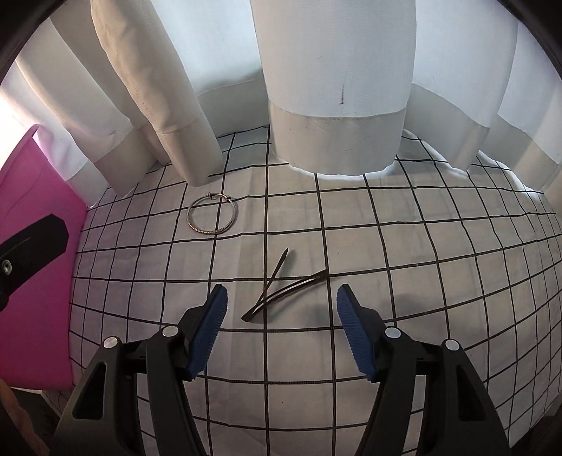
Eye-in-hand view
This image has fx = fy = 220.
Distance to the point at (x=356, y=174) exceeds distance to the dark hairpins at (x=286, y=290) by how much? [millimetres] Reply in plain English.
About 38 millimetres.

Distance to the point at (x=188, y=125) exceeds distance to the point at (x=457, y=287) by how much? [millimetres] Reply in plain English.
About 28 millimetres.

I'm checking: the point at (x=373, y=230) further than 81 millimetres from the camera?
yep

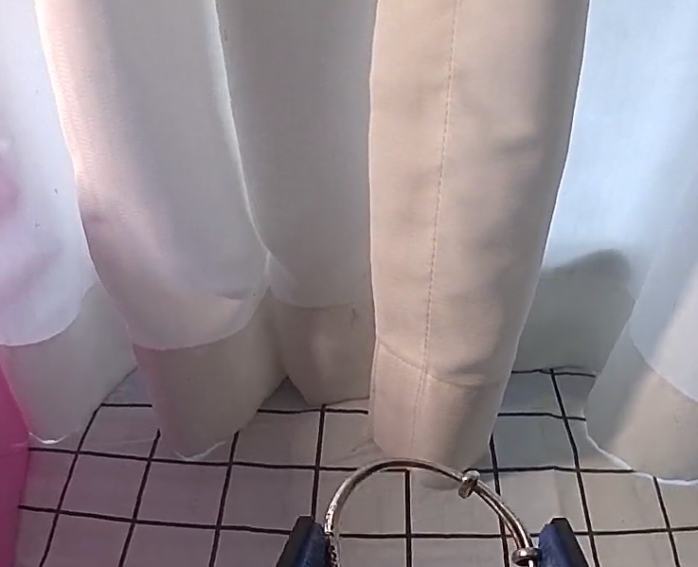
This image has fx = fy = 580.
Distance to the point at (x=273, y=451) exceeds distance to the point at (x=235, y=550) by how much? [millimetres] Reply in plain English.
About 51 millimetres.

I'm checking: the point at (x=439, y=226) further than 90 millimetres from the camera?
yep

